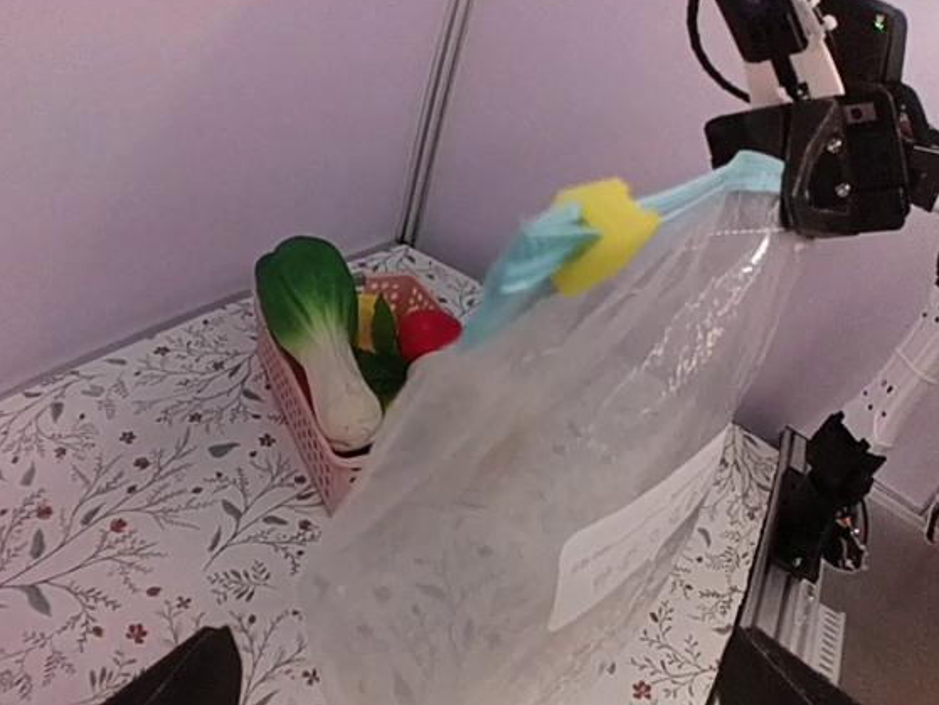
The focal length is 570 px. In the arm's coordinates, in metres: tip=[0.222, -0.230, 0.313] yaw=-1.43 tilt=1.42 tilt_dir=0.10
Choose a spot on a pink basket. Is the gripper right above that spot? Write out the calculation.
Pink basket: pixel (332, 471)
Where the gripper would land: below the image
Gap right in the image ≈ -0.059 m
Gap up in the image ≈ 0.276 m
Image right, in the arm's axes = (cos(yaw), sin(yaw)) = (cos(-1.43), sin(-1.43)) = (0.140, -0.990)
Image up, in the arm's axes = (-sin(yaw), cos(yaw)) = (0.990, 0.140)
Move = gap right × image right + gap up × image up = -0.059 × (0.140, -0.990) + 0.276 × (0.990, 0.140) = (0.265, 0.097) m
New position = tip + move = (0.222, -0.230) + (0.265, 0.097) = (0.487, -0.133) m
Length of the move = √(0.265² + 0.097²) = 0.282 m
Lined up (within 0.02 m)? 0.282 ≥ 0.02, so no
